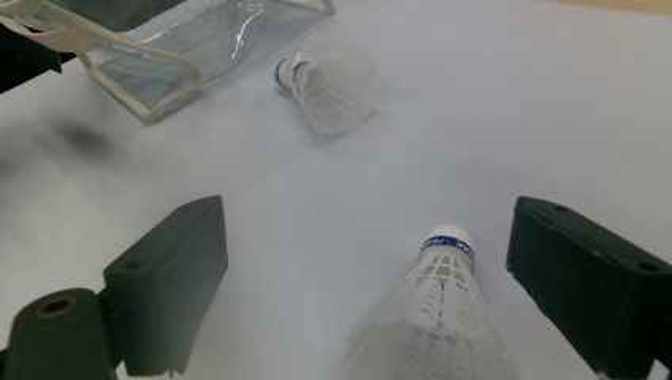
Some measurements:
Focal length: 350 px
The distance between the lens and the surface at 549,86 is 25.2 cm.
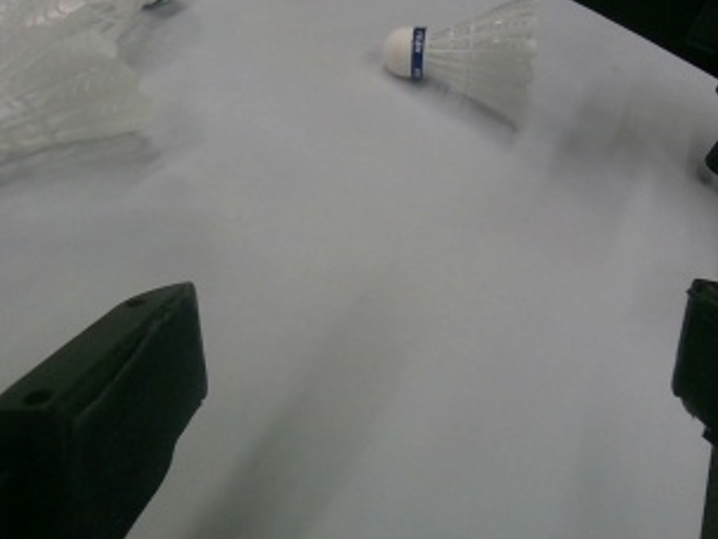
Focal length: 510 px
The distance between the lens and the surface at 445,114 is 27.2 cm.
